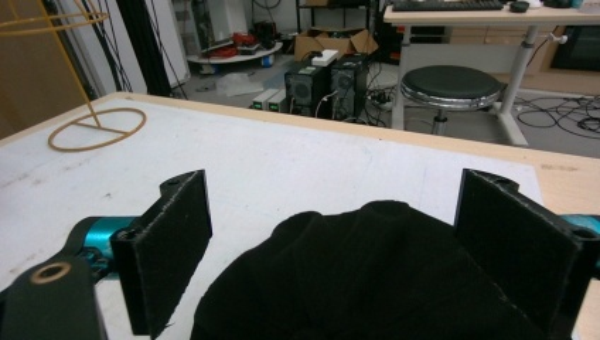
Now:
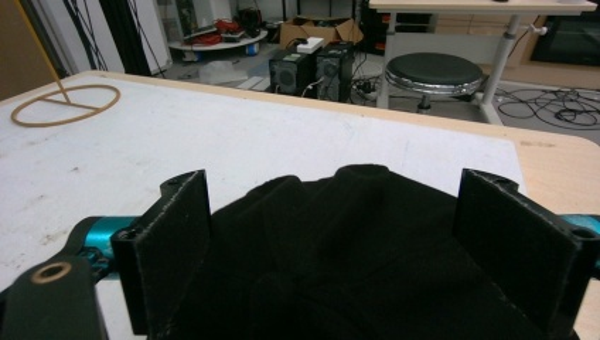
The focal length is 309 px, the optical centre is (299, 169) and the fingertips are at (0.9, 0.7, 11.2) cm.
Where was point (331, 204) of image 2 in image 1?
[358, 253]
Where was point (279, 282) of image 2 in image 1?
[313, 337]
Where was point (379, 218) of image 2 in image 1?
[403, 262]
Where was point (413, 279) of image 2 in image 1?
[437, 328]
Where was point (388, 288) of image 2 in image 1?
[413, 336]
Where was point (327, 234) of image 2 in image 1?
[356, 287]
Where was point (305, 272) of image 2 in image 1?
[337, 329]
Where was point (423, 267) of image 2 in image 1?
[446, 315]
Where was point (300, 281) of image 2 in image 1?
[333, 337]
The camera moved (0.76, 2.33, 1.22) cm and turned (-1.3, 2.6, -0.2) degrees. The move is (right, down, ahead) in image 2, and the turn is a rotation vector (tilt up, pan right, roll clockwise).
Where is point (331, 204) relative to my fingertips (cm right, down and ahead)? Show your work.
Same point in image 1: (358, 253)
Lens distortion: small
With the camera's turn undone = (358, 253) rotated by (1.3, -2.6, 0.2) degrees = (343, 245)
Disparity in y = 245 - 204 = 41 px
Pixels from centre = 245 - 169 = 76 px
Depth = (focal length * move down - pixels from centre * move ahead) / disparity = (309 * 2.33 - 76 * 1.22) / 41 = (719.97 - 92.72) / 41 = 627.25 / 41 = 15.3 cm
Right of the camera = (x - centre x) * depth / focal length = (331 - 299) * 15.3 / 309 = 1.6 cm
Down from the camera = (y - centre y) * depth / focal length = (204 - 169) * 15.3 / 309 = 1.7 cm
From the fingertips = (right, down, depth) - fingertips = (1.6, 1.7, 15.3) - (0.9, 0.7, 11.2) = (0.7, 1.0, 4.1) cm
If I closed now, would that point be between the fingertips? no
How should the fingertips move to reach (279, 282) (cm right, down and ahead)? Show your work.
Same point in image 1: (313, 337)
Lens distortion: small
With the camera's turn undone = (313, 337) rotated by (1.3, -2.6, 0.2) degrees = (298, 328)
Disparity in y = 328 - 282 = 46 px
Pixels from centre = 328 - 169 = 159 px
Depth = (focal length * move down - pixels from centre * move ahead) / disparity = (309 * 2.33 - 159 * 1.22) / 46 = (719.97 - 193.98) / 46 = 525.99 / 46 = 11.4 cm
Right of the camera = (x - centre x) * depth / focal length = (279 - 299) * 11.4 / 309 = -0.7 cm
Down from the camera = (y - centre y) * depth / focal length = (282 - 169) * 11.4 / 309 = 4.2 cm
From the fingertips = (right, down, depth) - fingertips = (-0.7, 4.2, 11.4) - (0.9, 0.7, 11.2) = (-1.6, 3.5, 0.2) cm
If I closed now, would that point be between the fingertips? no
